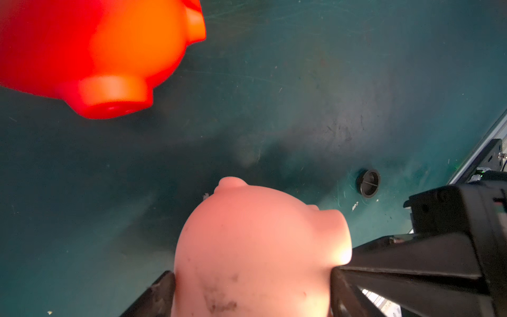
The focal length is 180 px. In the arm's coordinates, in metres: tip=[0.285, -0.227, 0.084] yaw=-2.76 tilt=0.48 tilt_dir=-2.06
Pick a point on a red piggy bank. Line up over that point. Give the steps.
Red piggy bank: at (90, 53)
Where the gripper would land: (251, 264)
Offset right in the image ~ -0.057 m
Offset up in the image ~ 0.090 m
Image right, in the arm's axes = (cos(yaw), sin(yaw)) = (cos(-2.76), sin(-2.76)) = (-0.928, -0.372)
Image up, in the arm's axes = (-sin(yaw), cos(yaw)) = (0.372, -0.928)
Move = offset right * image right + offset up * image up = -0.057 * (-0.928, -0.372) + 0.090 * (0.372, -0.928) = (0.086, -0.062) m
Target = tip + move = (0.285, -0.227) + (0.086, -0.062) = (0.371, -0.289) m
Length of the move = sqrt(0.086**2 + (-0.062)**2) = 0.106 m
Lined up before the move (within 0.02 m)? 0.106 >= 0.02, so no
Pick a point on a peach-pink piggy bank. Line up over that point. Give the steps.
Peach-pink piggy bank: at (261, 247)
Where the gripper would land: (251, 264)
Offset right in the image ~ 0.000 m
Offset up in the image ~ 0.018 m
Image right, in the arm's axes = (cos(yaw), sin(yaw)) = (cos(-2.76), sin(-2.76)) = (-0.928, -0.372)
Image up, in the arm's axes = (-sin(yaw), cos(yaw)) = (0.372, -0.928)
Move = offset right * image right + offset up * image up = 0.000 * (-0.928, -0.372) + 0.018 * (0.372, -0.928) = (0.007, -0.017) m
Target = tip + move = (0.285, -0.227) + (0.007, -0.017) = (0.292, -0.244) m
Length of the move = sqrt(0.007**2 + (-0.017)**2) = 0.018 m
Lined up before the move (within 0.02 m)? 0.018 < 0.02, so yes
